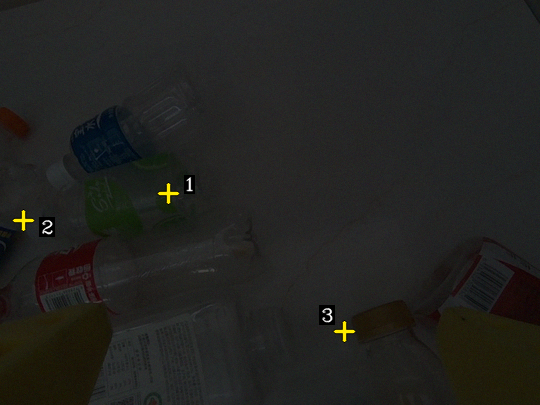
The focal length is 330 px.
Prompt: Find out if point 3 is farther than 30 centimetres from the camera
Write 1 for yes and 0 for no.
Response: 0

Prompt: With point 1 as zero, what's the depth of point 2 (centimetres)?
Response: I'd say 7.4 centimetres.

